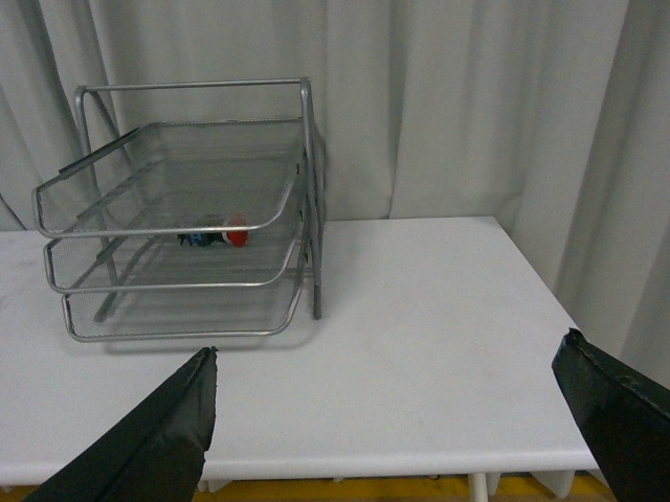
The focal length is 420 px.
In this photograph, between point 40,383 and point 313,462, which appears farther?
point 40,383

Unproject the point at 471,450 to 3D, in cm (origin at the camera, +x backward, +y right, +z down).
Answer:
(-36.8, 12.1, 17.3)

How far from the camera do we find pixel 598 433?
8.7 cm

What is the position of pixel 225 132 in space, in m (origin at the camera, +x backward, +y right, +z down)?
(-0.650, -0.172, -0.194)

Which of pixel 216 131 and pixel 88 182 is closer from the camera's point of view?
pixel 88 182

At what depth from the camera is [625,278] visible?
27.85 inches

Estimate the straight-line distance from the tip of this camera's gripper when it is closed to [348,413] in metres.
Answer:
0.333

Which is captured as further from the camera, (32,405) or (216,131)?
(216,131)

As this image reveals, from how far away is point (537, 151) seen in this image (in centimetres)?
66.1

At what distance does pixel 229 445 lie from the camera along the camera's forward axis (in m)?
0.379

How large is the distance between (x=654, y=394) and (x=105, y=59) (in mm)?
715

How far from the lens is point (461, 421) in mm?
394

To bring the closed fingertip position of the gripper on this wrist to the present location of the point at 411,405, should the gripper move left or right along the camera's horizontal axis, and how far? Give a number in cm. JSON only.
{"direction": "right", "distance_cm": 6.8}

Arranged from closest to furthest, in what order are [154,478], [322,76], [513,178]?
1. [154,478]
2. [322,76]
3. [513,178]

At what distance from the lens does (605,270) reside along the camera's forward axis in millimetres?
741

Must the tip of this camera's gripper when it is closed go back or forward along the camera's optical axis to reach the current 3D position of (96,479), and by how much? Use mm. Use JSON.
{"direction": "back", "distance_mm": 38}

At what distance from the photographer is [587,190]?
0.718 m

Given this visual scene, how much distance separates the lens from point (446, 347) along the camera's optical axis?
1.571ft

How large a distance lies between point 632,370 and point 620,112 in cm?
73.6

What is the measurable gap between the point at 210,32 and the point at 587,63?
1.692ft

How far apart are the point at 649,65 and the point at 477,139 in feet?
0.840

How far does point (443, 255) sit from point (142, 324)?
0.438 meters

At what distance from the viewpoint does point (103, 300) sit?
558 millimetres

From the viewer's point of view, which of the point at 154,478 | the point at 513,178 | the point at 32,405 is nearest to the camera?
the point at 154,478

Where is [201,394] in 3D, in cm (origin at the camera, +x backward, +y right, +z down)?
(-9.0, -2.9, 3.0)

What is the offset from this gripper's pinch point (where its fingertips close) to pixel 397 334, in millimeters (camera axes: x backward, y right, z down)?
(-401, 66, 72)

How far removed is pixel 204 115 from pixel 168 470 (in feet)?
2.102
